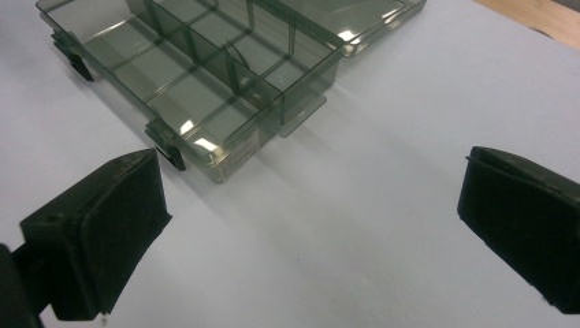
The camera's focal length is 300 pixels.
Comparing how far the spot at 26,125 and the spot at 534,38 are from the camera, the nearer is the spot at 26,125.
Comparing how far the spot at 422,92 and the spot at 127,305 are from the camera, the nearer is the spot at 127,305.
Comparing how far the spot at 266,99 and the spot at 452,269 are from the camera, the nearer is the spot at 452,269.
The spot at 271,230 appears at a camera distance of 18.3 cm.
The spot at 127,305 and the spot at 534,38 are 38.1 cm apart.
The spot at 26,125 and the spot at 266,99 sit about 18.3 cm from each other.
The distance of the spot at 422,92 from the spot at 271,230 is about 16.3 cm.
